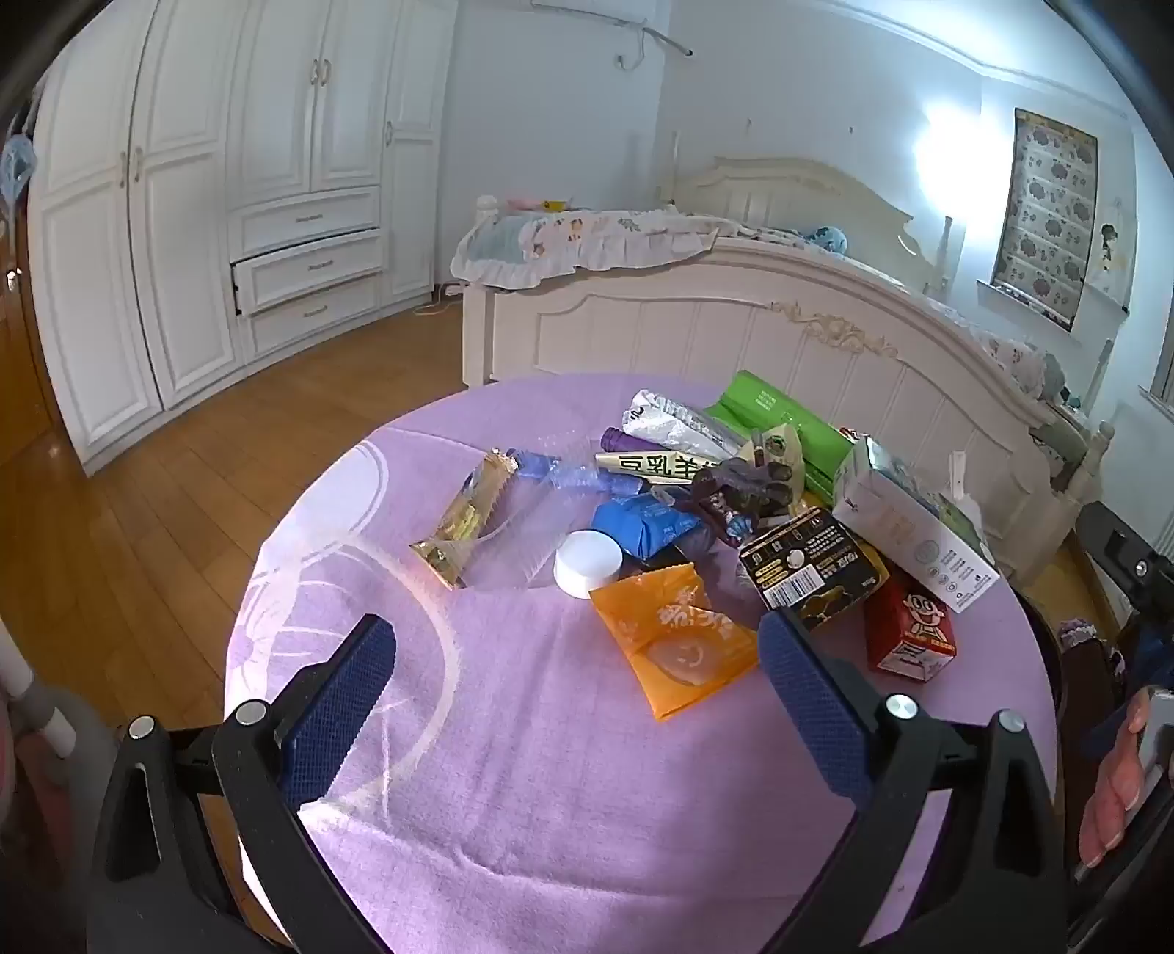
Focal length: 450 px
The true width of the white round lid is 3.2 cm.
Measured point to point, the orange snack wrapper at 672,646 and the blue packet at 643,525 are 6.4 cm apart.
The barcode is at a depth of 20.0 cm.
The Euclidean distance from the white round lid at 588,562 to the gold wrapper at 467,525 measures 7.0 cm.
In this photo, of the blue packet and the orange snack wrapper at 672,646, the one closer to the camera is the orange snack wrapper.
